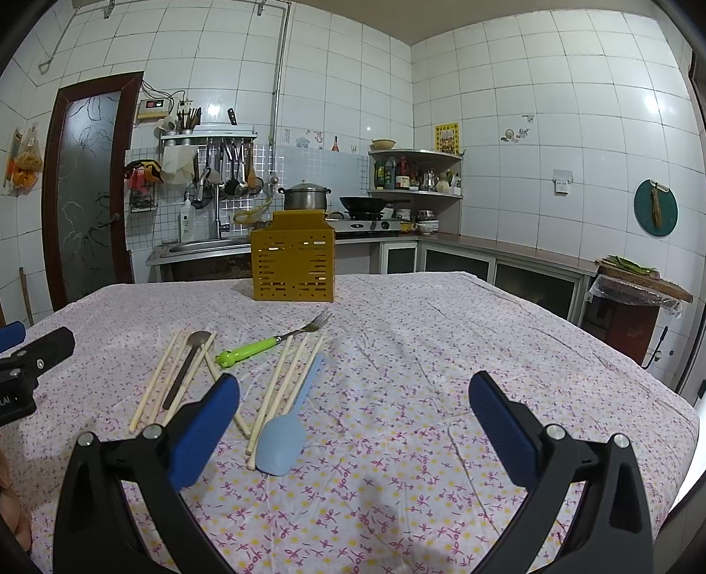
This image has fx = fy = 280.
When you look at this picture and think about how far things are from the camera, which would you say is nearer, the spot at pixel 431,189 or the spot at pixel 363,229?
=> the spot at pixel 363,229
Checking: how far is the spot at pixel 323,169 from my camera right now?
=> Close to 1.86 metres.
Find how much deeper the spot at pixel 305,149 is than the spot at pixel 126,237 in this image.
=> That's about 0.54 metres.
Depth to the spot at pixel 124,203, please.
=> Its depth is about 1.13 metres.
Find the distance between the spot at pixel 458,241 and the camera.
=> It's roughly 1.58 metres from the lens.
Between the spot at pixel 431,189 and the spot at pixel 124,203, how far is it?
=> Just about 2.10 metres.
How long would a straight line from the spot at pixel 126,237 to the spot at pixel 305,149 be?
=> About 1.30 metres.
